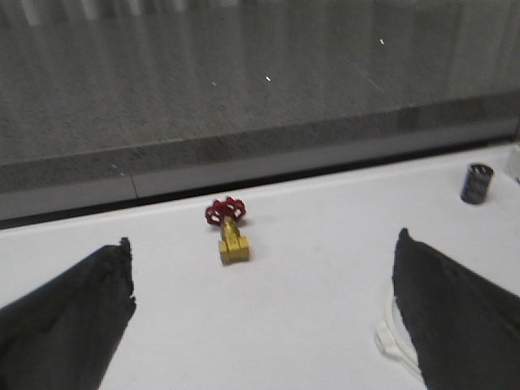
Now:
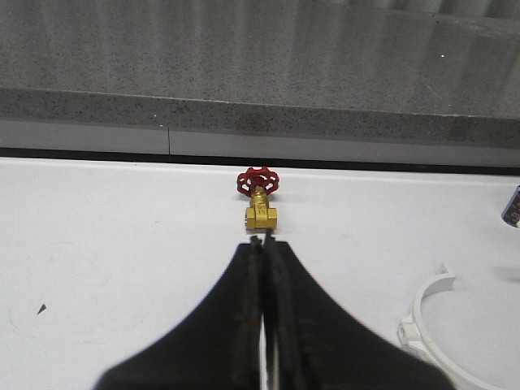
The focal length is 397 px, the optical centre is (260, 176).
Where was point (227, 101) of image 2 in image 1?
[180, 139]
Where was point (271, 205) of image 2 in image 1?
[242, 232]
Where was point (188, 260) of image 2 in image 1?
[170, 304]
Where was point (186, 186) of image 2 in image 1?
[158, 226]
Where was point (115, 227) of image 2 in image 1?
hidden
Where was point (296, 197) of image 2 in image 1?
[265, 214]
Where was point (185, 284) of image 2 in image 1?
[171, 329]
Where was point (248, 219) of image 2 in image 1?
[221, 253]
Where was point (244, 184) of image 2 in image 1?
[213, 216]
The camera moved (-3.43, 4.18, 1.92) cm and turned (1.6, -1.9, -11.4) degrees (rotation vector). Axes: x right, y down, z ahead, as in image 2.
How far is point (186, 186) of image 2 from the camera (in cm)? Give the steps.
Same point in image 1: (158, 226)
Lens distortion: small
With the camera's turn undone = (158, 226) rotated by (-1.6, 1.9, 11.4) degrees = (163, 217)
Parallax in y = 217 - 186 = 31 px
Pixels from centre = 217 - 176 = 41 px
Depth = (focal length * move down - pixels from centre * move ahead) / parallax = (397 * 4.18 - 41 * 1.92) / 31 = (1659.46 - 78.72) / 31 = 1580.74 / 31 = 51.0 cm
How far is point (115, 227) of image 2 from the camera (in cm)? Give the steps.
Same point in image 1: hidden, so can't triangulate
Depth: about 43.7 cm
